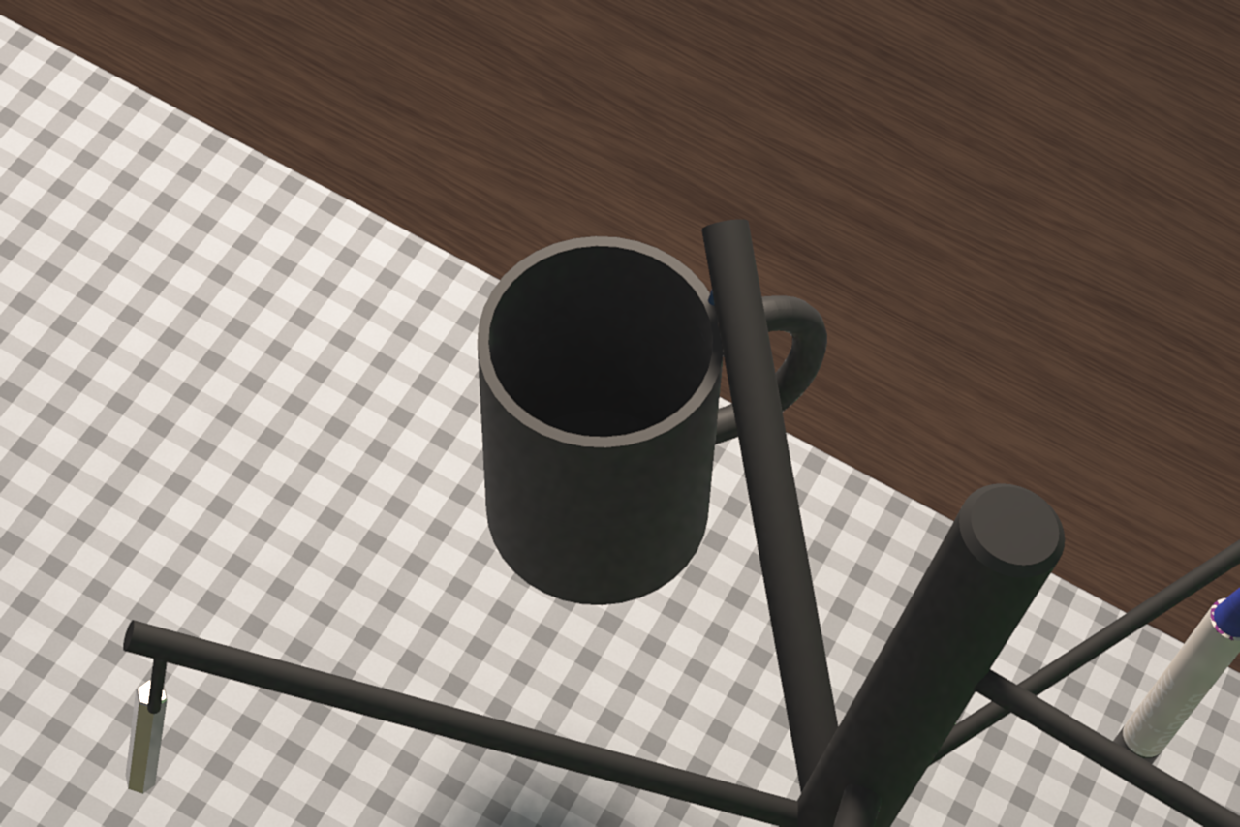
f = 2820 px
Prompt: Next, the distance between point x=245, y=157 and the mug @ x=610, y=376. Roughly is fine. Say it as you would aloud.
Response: Twenty-five centimetres.

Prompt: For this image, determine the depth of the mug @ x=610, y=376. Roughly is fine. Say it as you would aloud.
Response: Eighty-three centimetres.

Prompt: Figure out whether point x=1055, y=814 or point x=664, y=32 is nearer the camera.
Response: Point x=1055, y=814.

